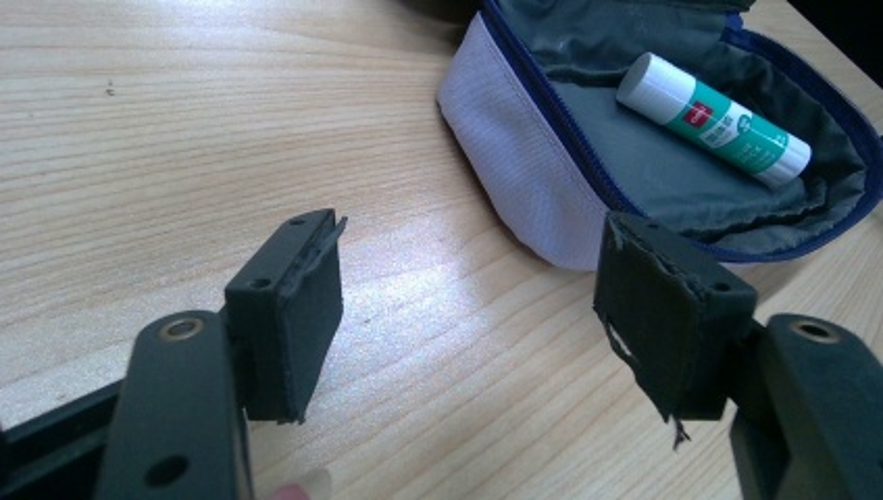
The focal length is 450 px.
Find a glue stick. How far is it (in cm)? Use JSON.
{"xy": [717, 117], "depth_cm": 21.5}
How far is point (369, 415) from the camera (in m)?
0.116
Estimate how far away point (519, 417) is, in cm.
13.0
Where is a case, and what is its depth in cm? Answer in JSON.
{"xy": [521, 176], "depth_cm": 14.7}
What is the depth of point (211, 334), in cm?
6.8
